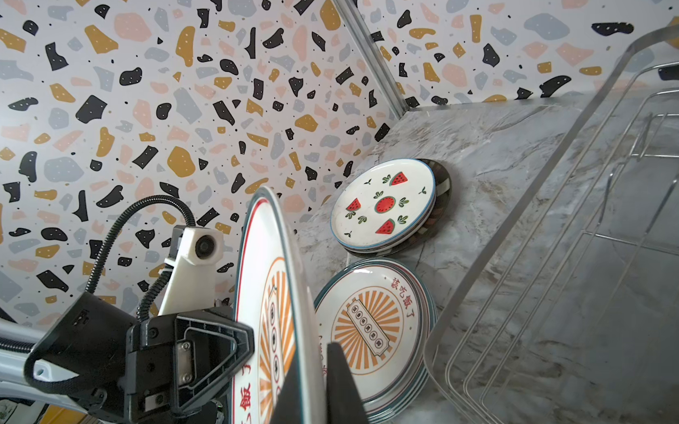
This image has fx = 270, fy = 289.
The spot at [333, 268] is at a depth of 0.53 m.
The spot at [173, 17] sits 0.54 m from the camera.
Along the camera's viewing axis, the spot at [375, 383] is 0.32 m out.
The spot at [74, 133] lies at a distance from the spot at [173, 17] of about 0.30 m.
From the lens, the spot at [610, 410] is about 0.23 m away.
From the viewpoint of this photo, the spot at [402, 182] is 0.52 m away.
Looking through the camera, the spot at [74, 133] is about 0.51 m away.
The spot at [181, 137] has a depth from the camera of 0.59 m.
